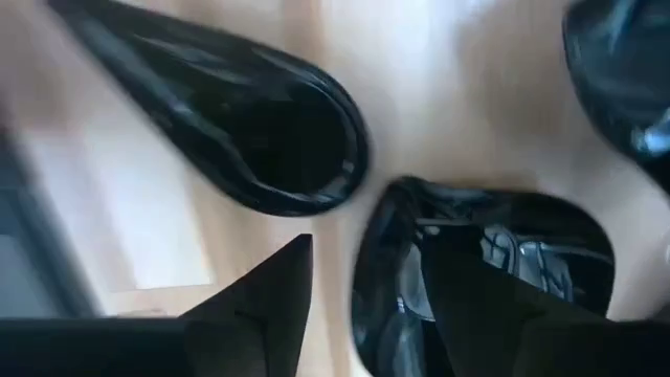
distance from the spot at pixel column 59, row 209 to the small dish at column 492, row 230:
0.156 meters.
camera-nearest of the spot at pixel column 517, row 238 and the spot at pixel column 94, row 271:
The spot at pixel column 517, row 238.
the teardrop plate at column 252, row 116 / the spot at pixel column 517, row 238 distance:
0.084 meters.
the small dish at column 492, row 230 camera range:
0.098 meters.
